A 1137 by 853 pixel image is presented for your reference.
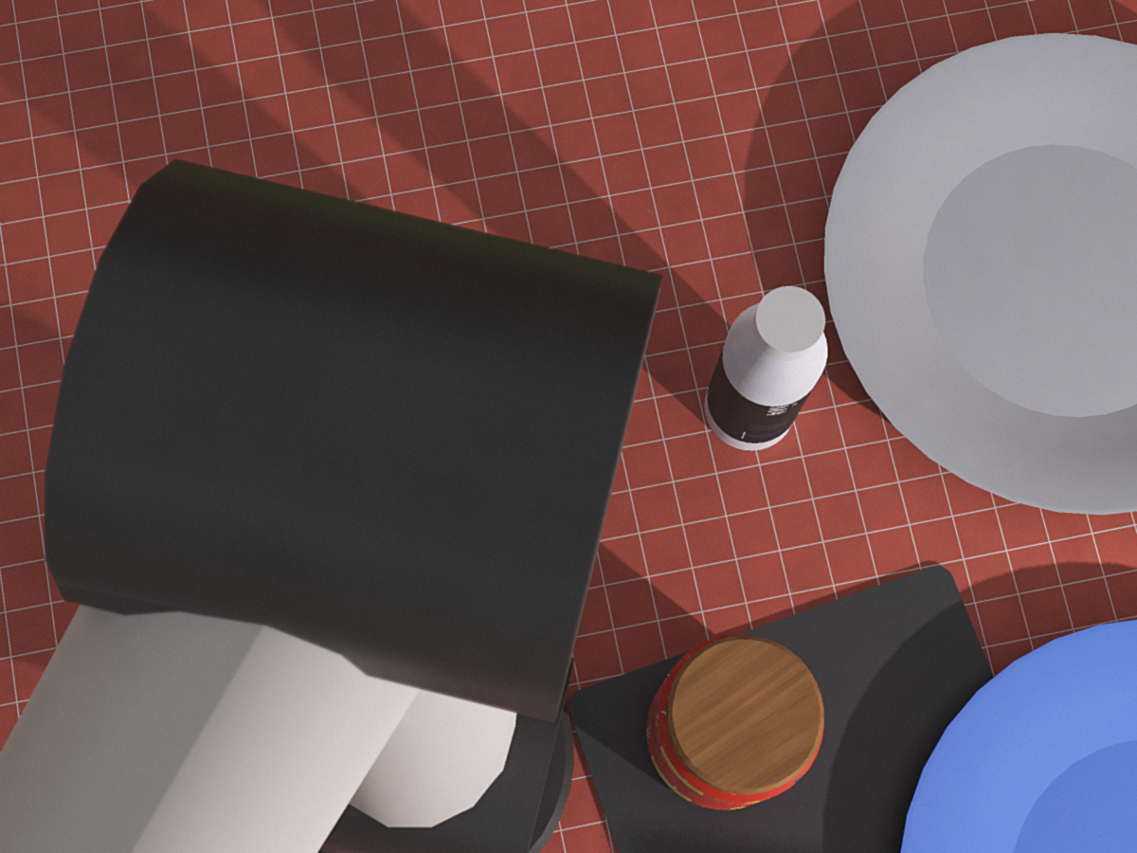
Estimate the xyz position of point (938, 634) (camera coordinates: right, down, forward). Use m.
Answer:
(0.182, 0.103, 0.887)

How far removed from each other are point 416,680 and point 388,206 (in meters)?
0.570

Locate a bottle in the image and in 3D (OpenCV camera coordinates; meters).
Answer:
(767, 369), at (0.088, -0.025, 0.797)

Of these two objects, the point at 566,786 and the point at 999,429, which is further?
the point at 999,429

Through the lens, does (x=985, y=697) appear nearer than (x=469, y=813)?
No

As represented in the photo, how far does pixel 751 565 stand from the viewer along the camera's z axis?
89.5cm

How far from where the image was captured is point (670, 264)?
93.4 centimetres

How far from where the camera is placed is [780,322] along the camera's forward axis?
775 millimetres

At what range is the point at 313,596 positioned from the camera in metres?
0.378

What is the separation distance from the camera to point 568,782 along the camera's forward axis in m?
0.835

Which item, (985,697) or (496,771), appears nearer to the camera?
(496,771)

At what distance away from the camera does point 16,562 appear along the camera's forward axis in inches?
34.93

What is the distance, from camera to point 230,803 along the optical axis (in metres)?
0.408

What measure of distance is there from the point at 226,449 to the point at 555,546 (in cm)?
7.0

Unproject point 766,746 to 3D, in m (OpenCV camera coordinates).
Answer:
(0.085, 0.137, 0.770)

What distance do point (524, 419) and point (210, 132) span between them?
62.6cm

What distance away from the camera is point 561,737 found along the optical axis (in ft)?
2.748

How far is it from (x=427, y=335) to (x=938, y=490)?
0.581 metres
